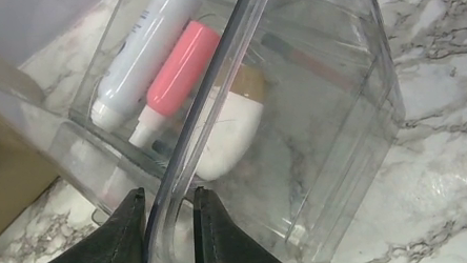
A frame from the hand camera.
Does aligning the hand with the white tube located at (135,67) involve moving right? Yes or no?
no
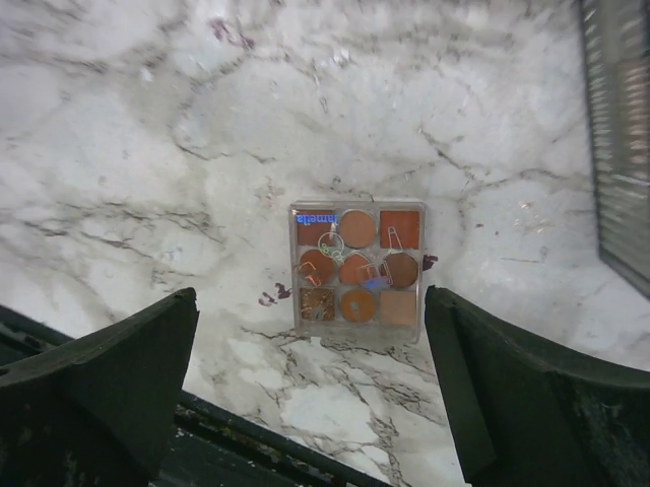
Does aligning the hand with the palette involve moving right? Yes or no?
yes
